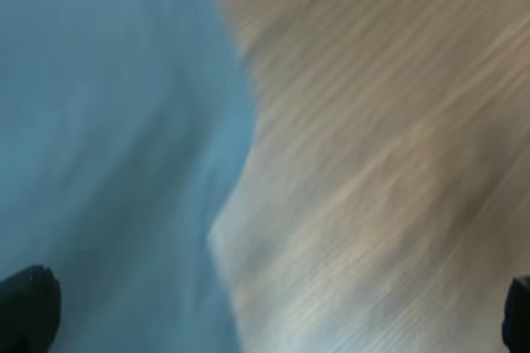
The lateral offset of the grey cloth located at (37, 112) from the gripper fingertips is 143 millimeters left.
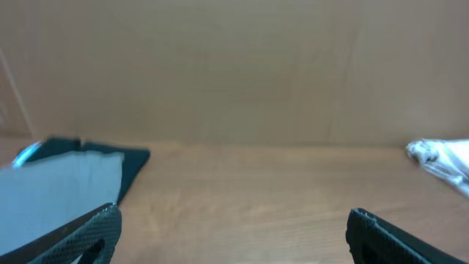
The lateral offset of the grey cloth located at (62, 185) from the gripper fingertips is 285 millimeters left.
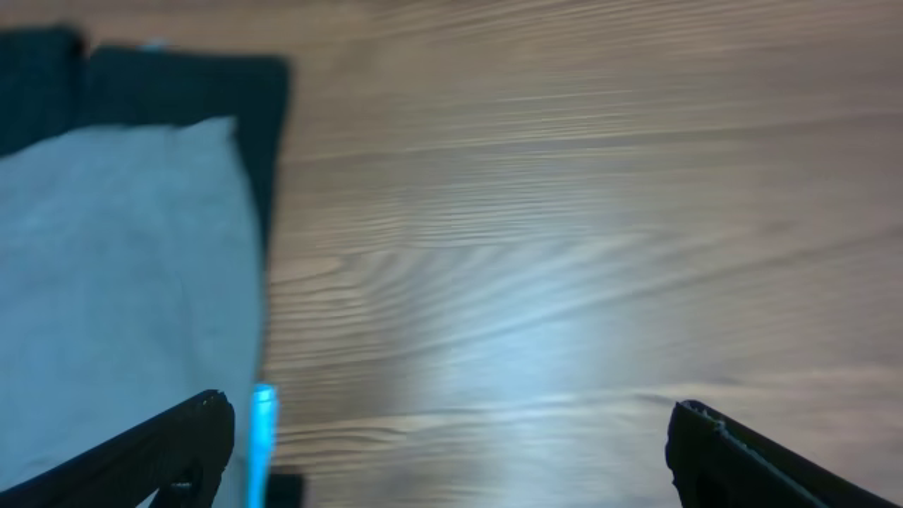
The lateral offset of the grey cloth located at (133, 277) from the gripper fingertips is 211 millimeters left.
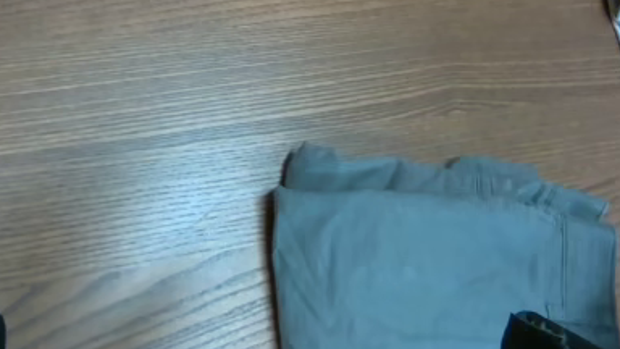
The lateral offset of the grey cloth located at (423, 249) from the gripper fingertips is 135 millimeters right.
